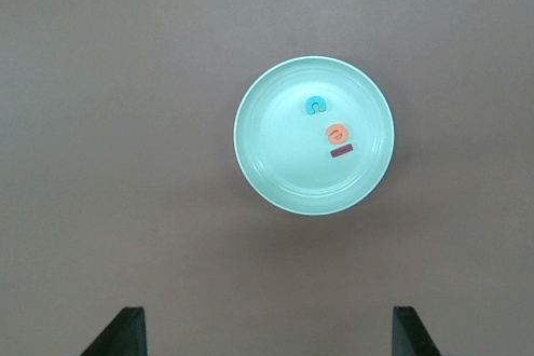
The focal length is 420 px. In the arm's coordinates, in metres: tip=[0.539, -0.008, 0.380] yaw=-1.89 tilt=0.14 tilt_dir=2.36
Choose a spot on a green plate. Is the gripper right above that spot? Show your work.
Green plate: at (311, 172)
Going straight down, the gripper lands at: (307, 142)
Error right in the image ~ 0.004 m
Error up in the image ~ -0.039 m
Image right, in the arm's axes = (cos(yaw), sin(yaw)) = (cos(-1.89), sin(-1.89)) = (-0.314, -0.949)
Image up, in the arm's axes = (-sin(yaw), cos(yaw)) = (0.949, -0.314)
Move = error right * image right + error up * image up = 0.004 * (-0.314, -0.949) + (-0.039) * (0.949, -0.314) = (-0.038, 0.008) m
Goal = tip + move = (0.539, -0.008) + (-0.038, 0.008) = (0.501, 0.000) m
Length of the move = sqrt((-0.038)**2 + 0.008**2) = 0.039 m
Lined up (within 0.02 m)? 0.039 >= 0.02, so no
